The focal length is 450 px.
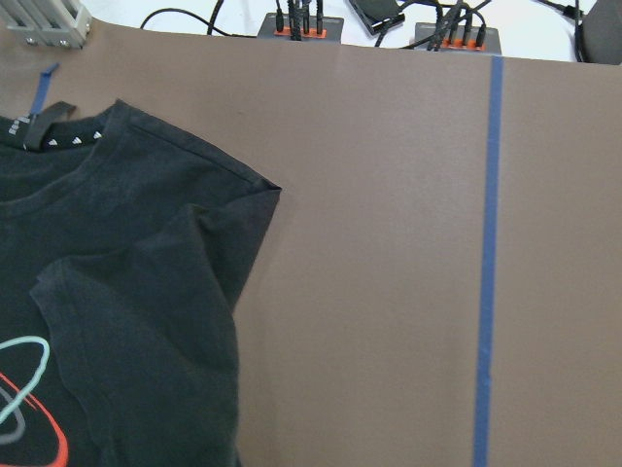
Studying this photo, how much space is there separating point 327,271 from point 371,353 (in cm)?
6.8

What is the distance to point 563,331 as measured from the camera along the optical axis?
12.67 inches

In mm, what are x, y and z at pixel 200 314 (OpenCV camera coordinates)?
(-80, 60, 324)

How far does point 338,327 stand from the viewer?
331 millimetres

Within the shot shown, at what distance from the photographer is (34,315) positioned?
0.346 m

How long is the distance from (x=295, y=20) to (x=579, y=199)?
0.334 m

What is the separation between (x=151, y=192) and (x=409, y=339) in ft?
0.771

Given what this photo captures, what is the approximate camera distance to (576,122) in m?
0.372

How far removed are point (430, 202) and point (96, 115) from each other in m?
0.299

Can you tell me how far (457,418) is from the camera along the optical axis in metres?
0.308

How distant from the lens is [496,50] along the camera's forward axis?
0.482 metres

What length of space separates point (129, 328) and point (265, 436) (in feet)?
0.406

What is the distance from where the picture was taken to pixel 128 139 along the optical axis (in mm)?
380

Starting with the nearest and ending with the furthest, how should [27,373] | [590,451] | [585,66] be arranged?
[590,451]
[27,373]
[585,66]

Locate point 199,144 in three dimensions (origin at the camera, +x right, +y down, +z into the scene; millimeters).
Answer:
(-95, -74, 379)

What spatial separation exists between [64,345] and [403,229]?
0.265 meters

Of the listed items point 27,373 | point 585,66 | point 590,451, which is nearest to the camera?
point 590,451

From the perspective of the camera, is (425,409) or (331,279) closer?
(425,409)

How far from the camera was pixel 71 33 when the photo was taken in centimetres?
39.6

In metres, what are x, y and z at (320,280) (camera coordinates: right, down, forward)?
(0.006, 0.037, 0.343)

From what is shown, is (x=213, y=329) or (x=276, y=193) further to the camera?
(x=276, y=193)

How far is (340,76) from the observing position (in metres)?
0.397
